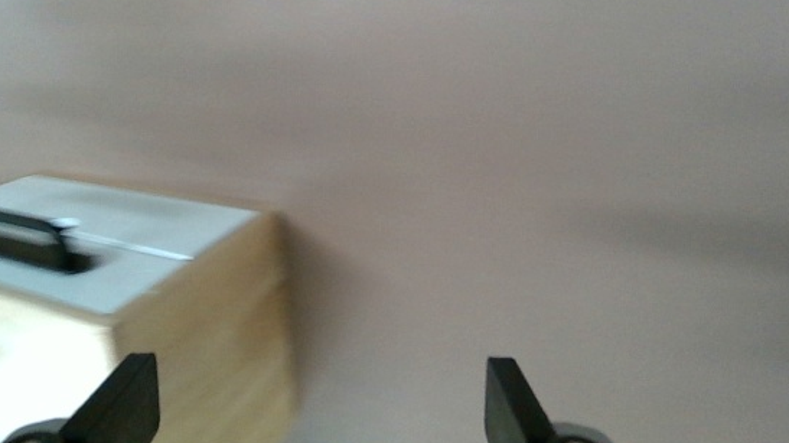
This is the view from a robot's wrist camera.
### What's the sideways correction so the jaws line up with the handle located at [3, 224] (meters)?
0.292 left

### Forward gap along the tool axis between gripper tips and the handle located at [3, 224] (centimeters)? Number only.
30.7

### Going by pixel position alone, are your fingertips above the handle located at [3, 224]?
no

